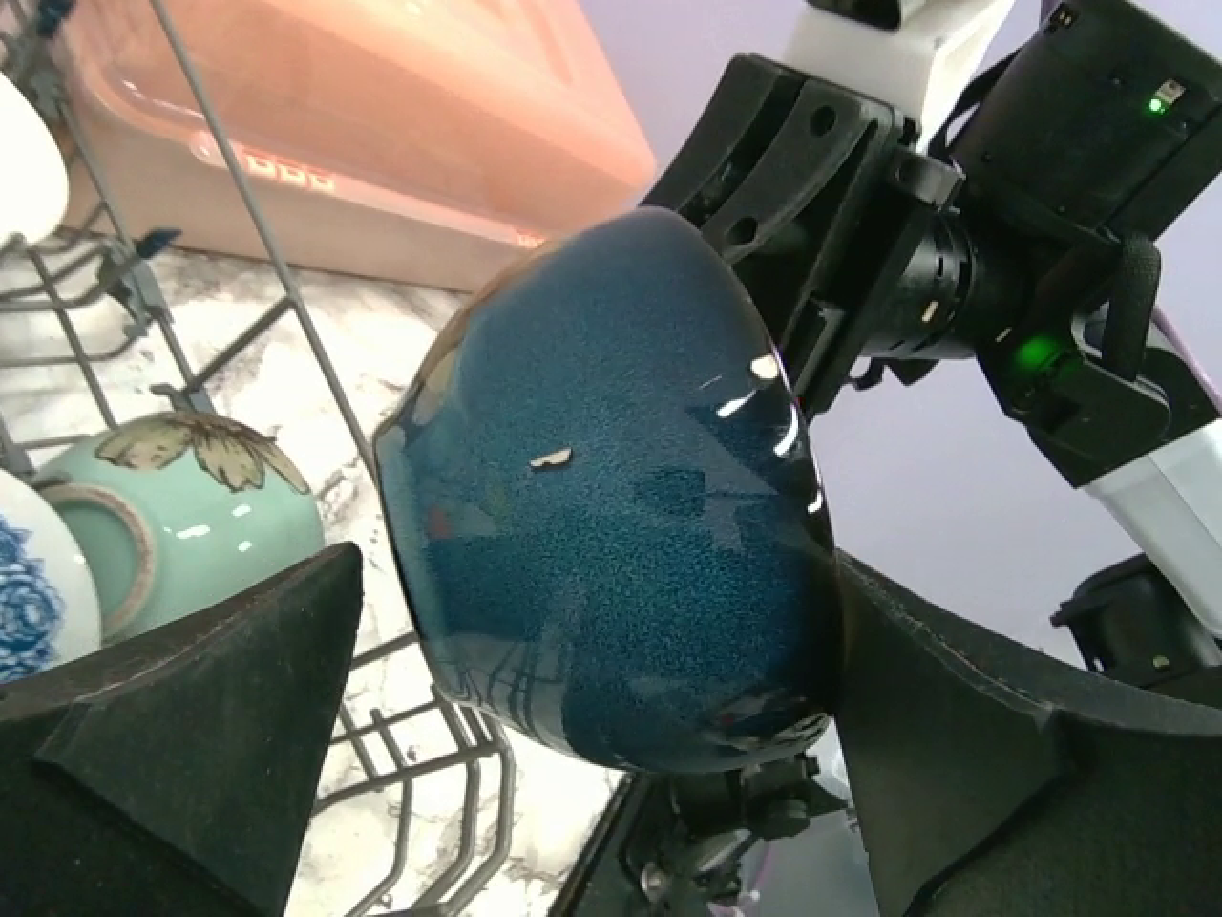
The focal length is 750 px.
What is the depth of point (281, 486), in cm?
29.3
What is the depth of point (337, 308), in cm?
56.3
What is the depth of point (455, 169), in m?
0.501
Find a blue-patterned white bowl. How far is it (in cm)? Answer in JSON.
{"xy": [48, 597], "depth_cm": 21.9}
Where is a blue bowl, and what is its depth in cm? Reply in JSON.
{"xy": [608, 524], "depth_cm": 11.3}
